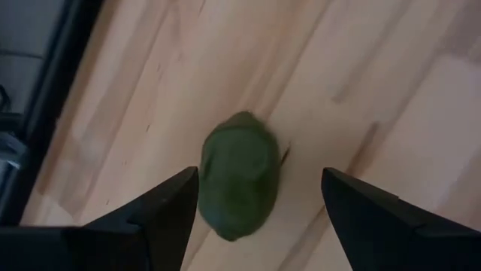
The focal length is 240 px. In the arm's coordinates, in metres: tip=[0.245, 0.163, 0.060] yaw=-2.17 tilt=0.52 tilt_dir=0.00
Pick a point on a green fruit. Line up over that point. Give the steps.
Green fruit: pixel (240, 174)
Where the gripper would land: (282, 172)
Error right in the picture ≈ -0.020 m
Error up in the picture ≈ 0.001 m
Picture right, in the arm's axes = (cos(yaw), sin(yaw)) = (cos(-2.17), sin(-2.17)) = (-0.564, -0.826)
Picture up, in the arm's axes = (-sin(yaw), cos(yaw)) = (0.826, -0.564)
Move = error right * picture right + error up * picture up = -0.020 * (-0.564, -0.826) + 0.001 * (0.826, -0.564) = (0.012, 0.016) m
Goal = tip + move = (0.245, 0.163) + (0.012, 0.016) = (0.257, 0.179) m
Length of the move = sqrt(0.012^2 + 0.016^2) = 0.02000 m
Lined up already (within 0.02 m)? 0.02000 >= 0.02, so no
